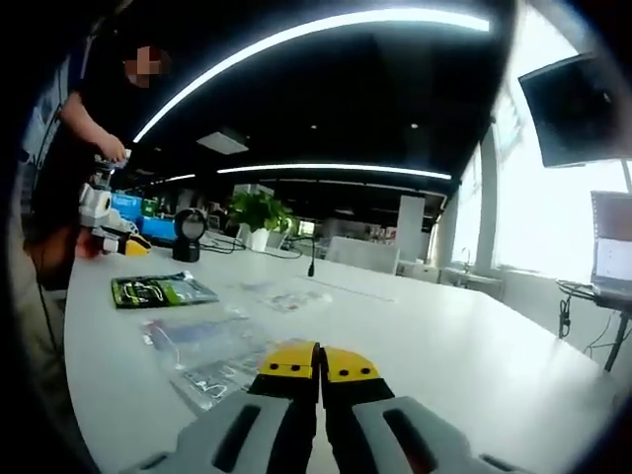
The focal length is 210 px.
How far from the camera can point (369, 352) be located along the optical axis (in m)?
0.209

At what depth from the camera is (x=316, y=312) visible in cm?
32.1

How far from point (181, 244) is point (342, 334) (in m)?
0.448

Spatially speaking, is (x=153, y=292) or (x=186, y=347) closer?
(x=186, y=347)

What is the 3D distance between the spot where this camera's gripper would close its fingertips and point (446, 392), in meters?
0.129

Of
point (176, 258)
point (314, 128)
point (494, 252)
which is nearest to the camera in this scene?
point (176, 258)

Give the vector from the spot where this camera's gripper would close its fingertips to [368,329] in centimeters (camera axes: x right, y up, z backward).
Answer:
(4.7, -6.7, -15.2)

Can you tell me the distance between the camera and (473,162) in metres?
2.607

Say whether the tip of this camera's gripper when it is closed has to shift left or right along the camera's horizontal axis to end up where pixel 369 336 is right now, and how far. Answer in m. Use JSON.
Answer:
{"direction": "right", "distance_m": 0.043}

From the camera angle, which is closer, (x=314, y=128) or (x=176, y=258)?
(x=176, y=258)

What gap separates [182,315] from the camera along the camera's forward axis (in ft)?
0.627

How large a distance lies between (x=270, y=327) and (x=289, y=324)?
3.2 centimetres

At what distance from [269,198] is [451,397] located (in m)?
1.020

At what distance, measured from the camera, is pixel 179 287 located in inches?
9.45

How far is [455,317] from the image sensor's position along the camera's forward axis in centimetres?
37.3

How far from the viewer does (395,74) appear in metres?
1.673

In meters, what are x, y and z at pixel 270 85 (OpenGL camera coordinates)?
(-0.777, 2.126, -2.134)

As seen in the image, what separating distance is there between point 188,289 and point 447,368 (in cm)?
35.0

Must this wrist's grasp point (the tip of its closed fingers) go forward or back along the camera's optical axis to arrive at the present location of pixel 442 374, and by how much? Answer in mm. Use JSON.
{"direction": "forward", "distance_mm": 37}

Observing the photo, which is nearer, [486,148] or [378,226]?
[486,148]

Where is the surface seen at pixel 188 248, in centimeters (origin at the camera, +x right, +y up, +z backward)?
(-35.3, -1.1, -44.4)

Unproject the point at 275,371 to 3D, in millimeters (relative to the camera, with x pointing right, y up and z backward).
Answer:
(-22, -53, -74)

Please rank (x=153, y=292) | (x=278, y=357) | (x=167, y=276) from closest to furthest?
1. (x=278, y=357)
2. (x=153, y=292)
3. (x=167, y=276)

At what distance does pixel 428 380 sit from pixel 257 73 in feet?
10.025

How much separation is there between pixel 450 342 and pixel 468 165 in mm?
3815

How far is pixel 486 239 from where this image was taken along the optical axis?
1833mm

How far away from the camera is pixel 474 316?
0.379 metres
